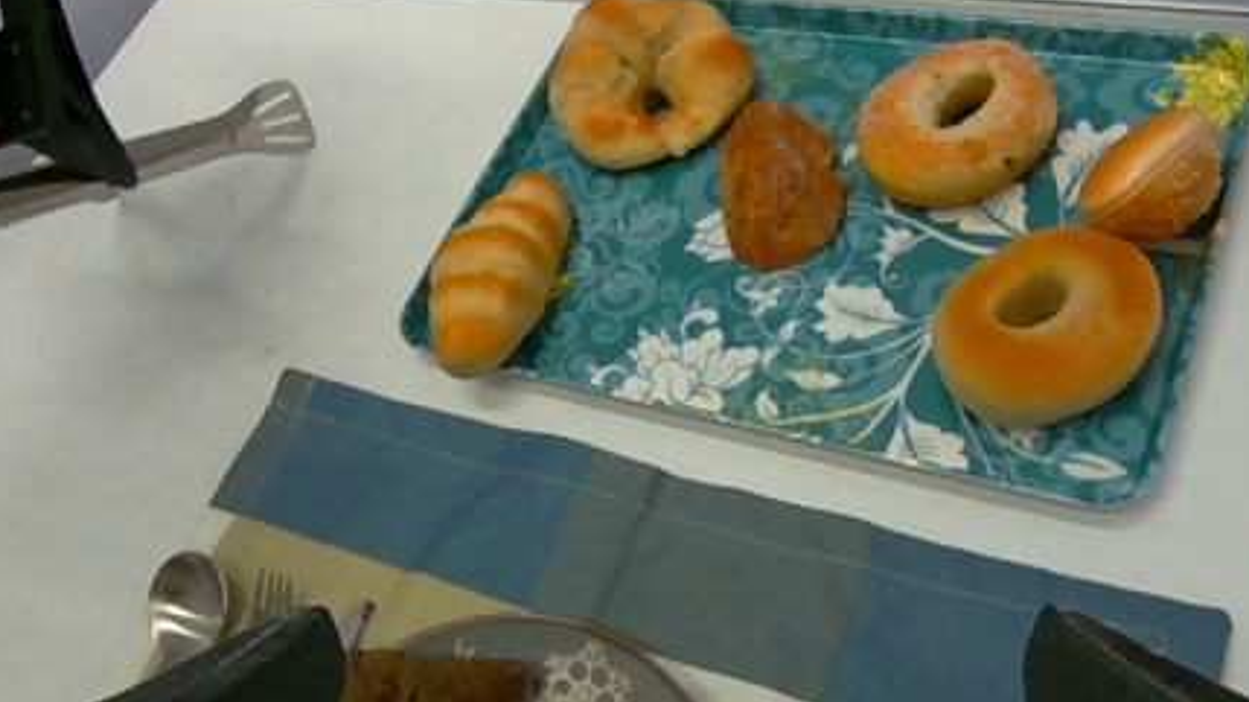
Q1. Suppose the image were accidentally flipped left-to-right. On which side of centre would the placemat located at (x=842, y=648) then be, left or right?
A1. left

Q2. Does the part of the placemat located at (x=842, y=648) fall inside the left half of the frame?
A2. no

